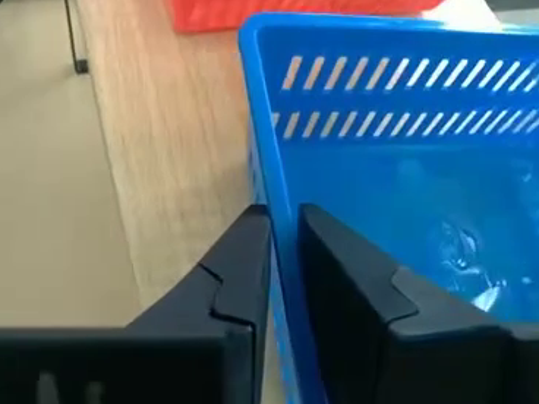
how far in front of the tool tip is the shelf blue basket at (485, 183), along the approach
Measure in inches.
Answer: Approximately 2.9 in.
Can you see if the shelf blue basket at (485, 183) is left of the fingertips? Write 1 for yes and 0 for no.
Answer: 0
